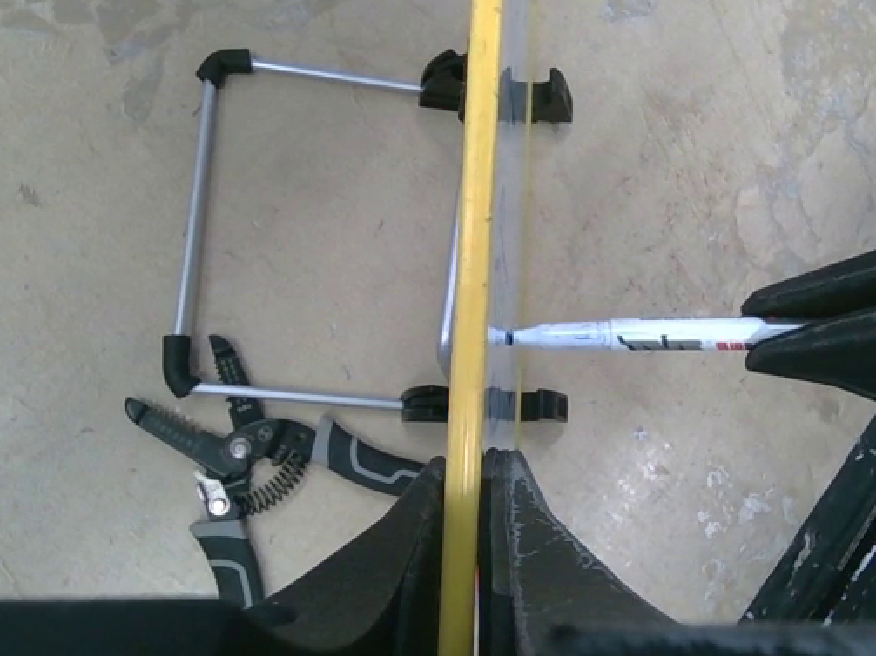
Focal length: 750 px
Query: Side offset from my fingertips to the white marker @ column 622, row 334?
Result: Right: 3.9 centimeters.
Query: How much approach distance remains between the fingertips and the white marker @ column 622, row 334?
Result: 6.8 centimeters.
